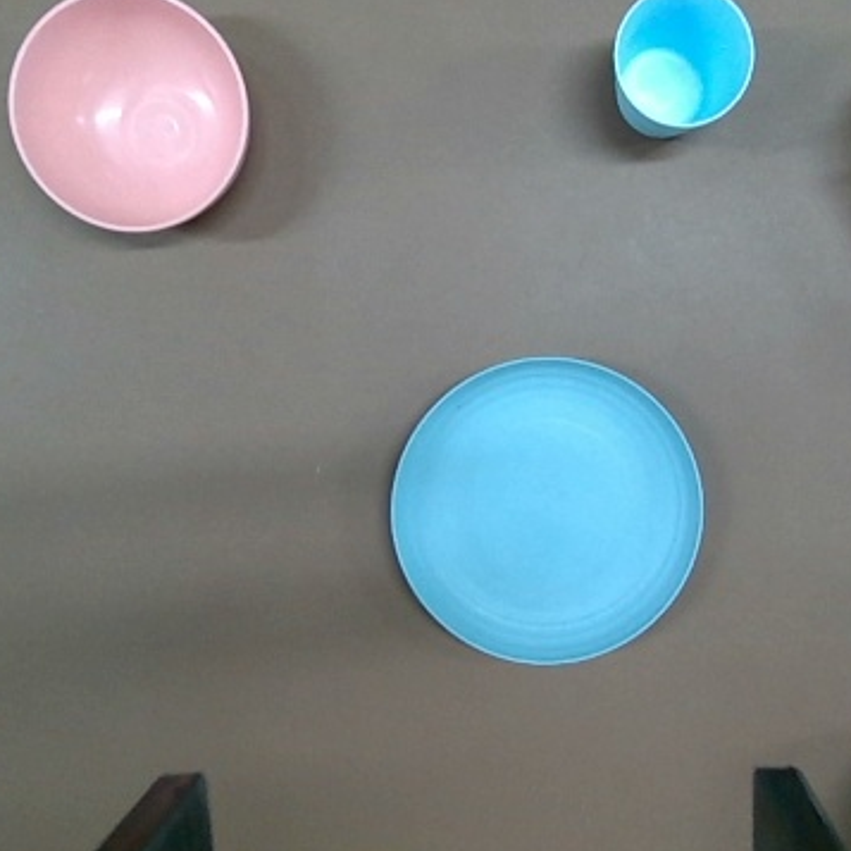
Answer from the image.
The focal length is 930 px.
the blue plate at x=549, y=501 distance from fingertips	45 centimeters.
